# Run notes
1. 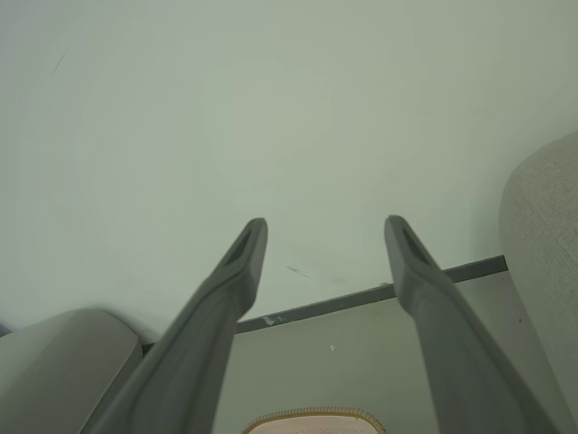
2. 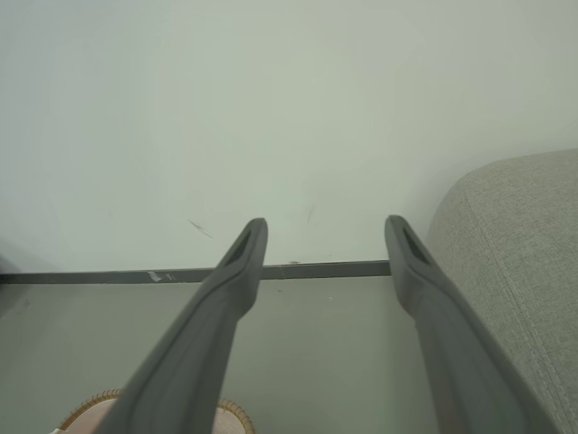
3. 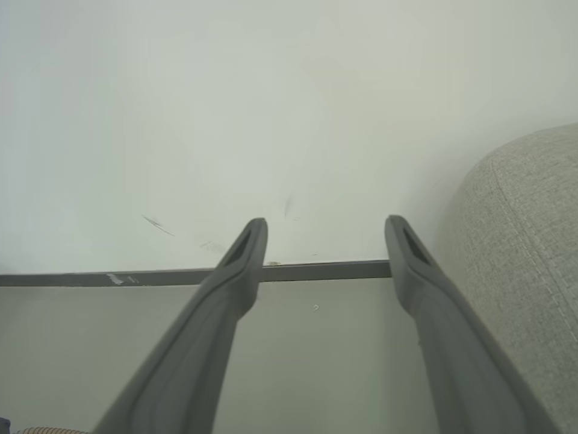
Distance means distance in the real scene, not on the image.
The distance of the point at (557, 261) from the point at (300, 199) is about 33.4 cm.
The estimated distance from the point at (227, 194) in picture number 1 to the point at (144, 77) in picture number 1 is 26.1 cm.
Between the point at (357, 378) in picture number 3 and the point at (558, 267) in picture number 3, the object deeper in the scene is the point at (357, 378) in picture number 3.
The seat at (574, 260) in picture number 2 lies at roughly 19.4 cm from the camera.
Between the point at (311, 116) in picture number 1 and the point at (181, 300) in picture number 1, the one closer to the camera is the point at (311, 116) in picture number 1.
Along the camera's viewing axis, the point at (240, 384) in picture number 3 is 46.4 cm out.
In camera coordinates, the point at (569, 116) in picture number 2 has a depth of 37.2 cm.
